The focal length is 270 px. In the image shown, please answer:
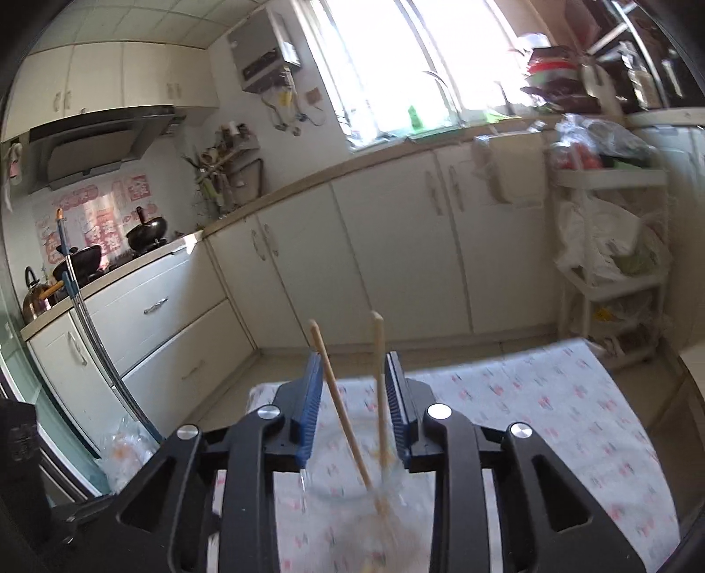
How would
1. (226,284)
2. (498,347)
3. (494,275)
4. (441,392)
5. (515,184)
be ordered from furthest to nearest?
(226,284), (498,347), (494,275), (515,184), (441,392)

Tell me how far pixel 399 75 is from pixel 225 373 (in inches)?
71.49

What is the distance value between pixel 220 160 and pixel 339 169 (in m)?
1.03

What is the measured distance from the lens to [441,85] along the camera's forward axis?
102.3cm

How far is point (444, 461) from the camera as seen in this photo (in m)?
0.06

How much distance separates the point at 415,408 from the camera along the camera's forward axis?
8.4 centimetres

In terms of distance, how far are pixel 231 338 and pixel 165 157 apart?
1.40 m

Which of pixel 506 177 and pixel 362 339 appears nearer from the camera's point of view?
pixel 506 177

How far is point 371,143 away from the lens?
1279mm

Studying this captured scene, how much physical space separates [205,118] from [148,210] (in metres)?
0.78

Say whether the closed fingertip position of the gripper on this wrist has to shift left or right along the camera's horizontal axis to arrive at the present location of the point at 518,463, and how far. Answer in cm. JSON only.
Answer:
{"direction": "right", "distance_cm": 4.2}

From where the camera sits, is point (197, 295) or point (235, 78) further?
point (235, 78)

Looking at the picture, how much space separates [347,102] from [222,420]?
5.728 feet

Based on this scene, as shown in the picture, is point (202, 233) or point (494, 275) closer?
point (494, 275)

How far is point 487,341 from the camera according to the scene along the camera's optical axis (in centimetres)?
94.9

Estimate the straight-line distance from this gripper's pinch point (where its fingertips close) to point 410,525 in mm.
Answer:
168

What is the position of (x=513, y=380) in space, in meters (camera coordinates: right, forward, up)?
(0.190, 0.272, -0.101)

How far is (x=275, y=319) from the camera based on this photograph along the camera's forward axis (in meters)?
1.27

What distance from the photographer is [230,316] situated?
1.31m

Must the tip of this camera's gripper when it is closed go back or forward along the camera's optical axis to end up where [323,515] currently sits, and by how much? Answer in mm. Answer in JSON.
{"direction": "forward", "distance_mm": 66}

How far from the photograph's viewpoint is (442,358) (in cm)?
100.1

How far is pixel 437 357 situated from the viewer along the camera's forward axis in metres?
1.02

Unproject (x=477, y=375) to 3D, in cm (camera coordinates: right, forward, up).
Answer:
(15.4, 30.6, -10.1)

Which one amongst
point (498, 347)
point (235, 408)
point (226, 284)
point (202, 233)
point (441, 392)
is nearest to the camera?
point (441, 392)

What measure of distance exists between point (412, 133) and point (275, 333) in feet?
4.07

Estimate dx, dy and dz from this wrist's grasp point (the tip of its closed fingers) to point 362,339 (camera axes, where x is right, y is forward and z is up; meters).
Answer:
(0.033, 1.016, -0.151)

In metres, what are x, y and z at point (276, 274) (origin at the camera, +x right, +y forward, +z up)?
(-0.338, 1.144, 0.090)
